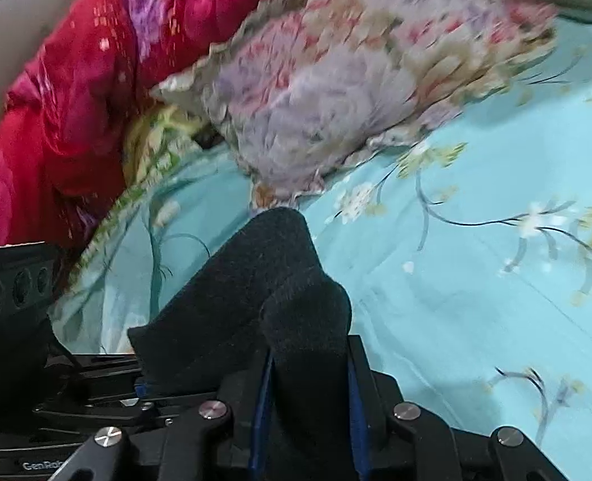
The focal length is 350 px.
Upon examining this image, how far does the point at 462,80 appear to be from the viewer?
31.0cm

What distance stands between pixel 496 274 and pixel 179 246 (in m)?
0.376

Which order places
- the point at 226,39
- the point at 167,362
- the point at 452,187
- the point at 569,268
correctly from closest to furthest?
the point at 167,362
the point at 569,268
the point at 452,187
the point at 226,39

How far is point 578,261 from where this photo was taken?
178 millimetres

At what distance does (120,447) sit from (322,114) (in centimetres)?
36.2

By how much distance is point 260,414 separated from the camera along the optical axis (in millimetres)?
80

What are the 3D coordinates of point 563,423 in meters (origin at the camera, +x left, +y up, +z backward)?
(-0.157, -0.105, -0.135)

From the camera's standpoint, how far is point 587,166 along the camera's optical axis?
0.636 ft

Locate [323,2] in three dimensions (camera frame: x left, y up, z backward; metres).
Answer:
(-0.030, 0.283, -0.340)

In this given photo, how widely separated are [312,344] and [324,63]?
33.0 cm

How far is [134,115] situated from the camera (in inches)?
17.43

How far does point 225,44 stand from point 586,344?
18.38 inches

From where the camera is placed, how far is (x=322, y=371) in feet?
0.388

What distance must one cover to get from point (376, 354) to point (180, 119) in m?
0.394

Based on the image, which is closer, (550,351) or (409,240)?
(550,351)

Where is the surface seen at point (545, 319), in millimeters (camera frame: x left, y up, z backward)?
(-164, -50, -180)

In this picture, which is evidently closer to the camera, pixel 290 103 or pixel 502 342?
pixel 502 342

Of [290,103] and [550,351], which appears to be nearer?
[550,351]

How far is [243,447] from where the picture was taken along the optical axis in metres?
0.070

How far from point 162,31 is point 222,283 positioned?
409mm

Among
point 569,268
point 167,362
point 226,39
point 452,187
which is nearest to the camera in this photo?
point 167,362

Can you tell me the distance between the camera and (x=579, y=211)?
190 mm

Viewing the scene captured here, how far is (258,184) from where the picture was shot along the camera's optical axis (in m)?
0.458
